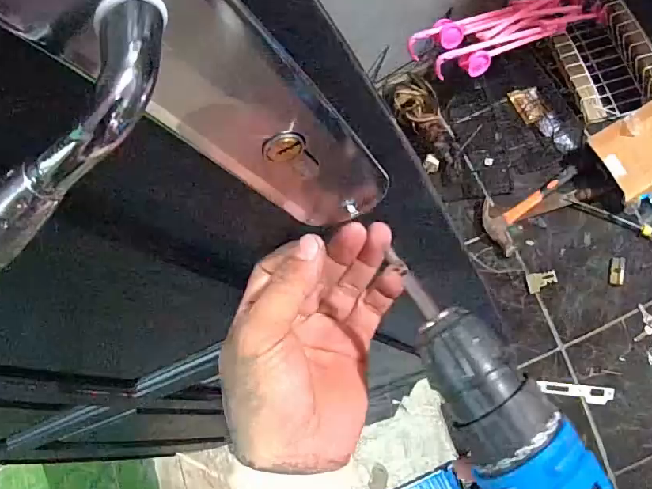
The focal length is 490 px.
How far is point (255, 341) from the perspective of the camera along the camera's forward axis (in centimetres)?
22.1

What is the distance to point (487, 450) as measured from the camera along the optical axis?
0.189 metres

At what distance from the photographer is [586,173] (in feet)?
3.294

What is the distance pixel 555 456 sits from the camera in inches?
6.99

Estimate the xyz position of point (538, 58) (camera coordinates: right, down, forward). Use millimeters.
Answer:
(525, -485, 1086)

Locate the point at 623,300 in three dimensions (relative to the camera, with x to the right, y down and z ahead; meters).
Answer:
(0.640, 0.101, 0.908)

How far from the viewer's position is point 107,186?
0.304 m

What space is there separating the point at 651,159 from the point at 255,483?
1099mm

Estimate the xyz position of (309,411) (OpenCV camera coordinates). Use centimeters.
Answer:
(-0.8, 7.9, 22.2)

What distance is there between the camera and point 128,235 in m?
0.324

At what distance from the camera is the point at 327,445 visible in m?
0.225

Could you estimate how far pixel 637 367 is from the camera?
85.1 cm

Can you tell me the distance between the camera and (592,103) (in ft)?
3.285
